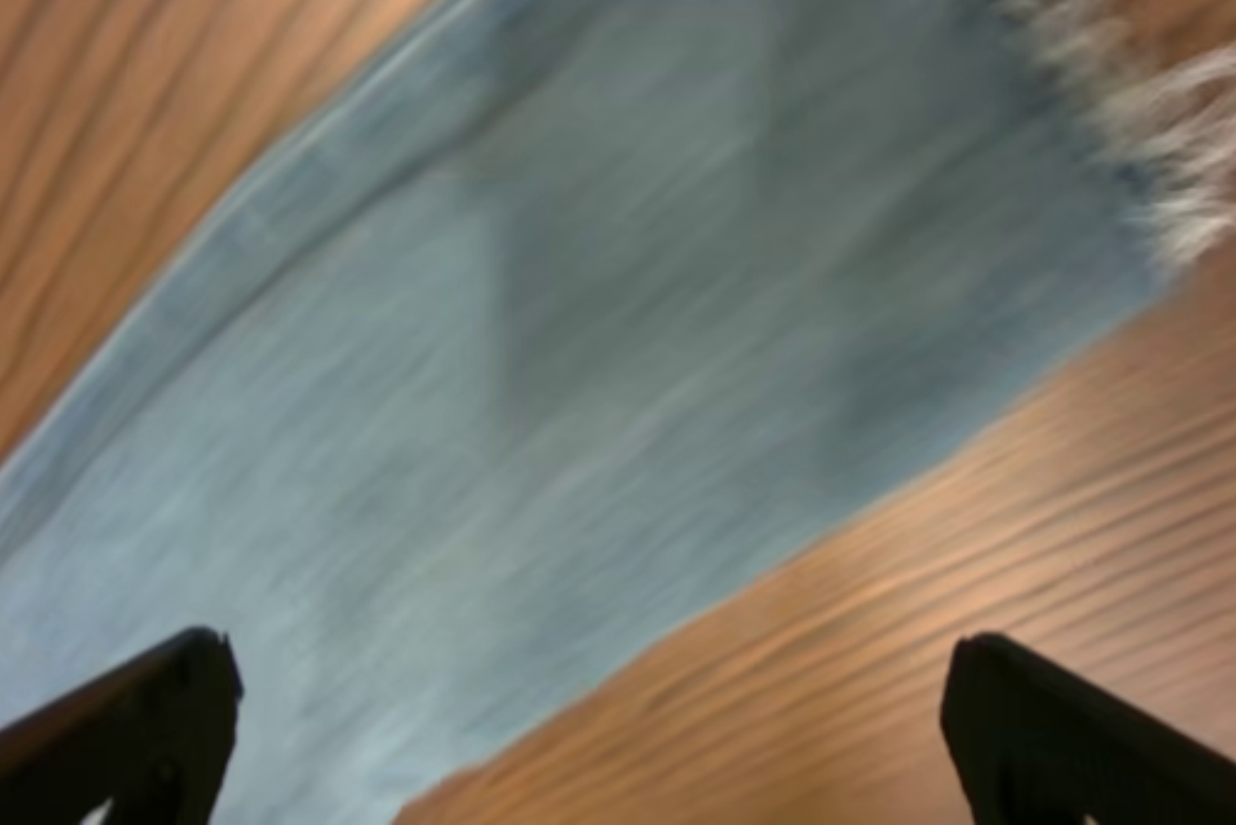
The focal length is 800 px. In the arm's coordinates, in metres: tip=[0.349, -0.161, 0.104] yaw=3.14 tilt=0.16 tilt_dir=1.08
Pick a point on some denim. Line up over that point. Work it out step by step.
Denim: at (691, 233)
Where the gripper would land: (627, 278)
Offset right in the image ≈ 0.014 m
Offset up in the image ≈ 0.011 m
Image right, in the arm's axes = (cos(yaw), sin(yaw)) = (cos(3.14), sin(3.14)) = (-1.000, 0.002)
Image up, in the arm's axes = (-sin(yaw), cos(yaw)) = (-0.002, -1.000)
Move = offset right × image right + offset up × image up = 0.014 × (-1.000, 0.002) + 0.011 × (-0.002, -1.000) = (-0.014, -0.011) m
Goal = tip + move = (0.349, -0.161) + (-0.014, -0.011) = (0.335, -0.172) m
Distance to move = √((-0.014)² + (-0.011)²) = 0.018 m
Lined up to begin with (within 0.02 m)? 0.018 < 0.02, so yes
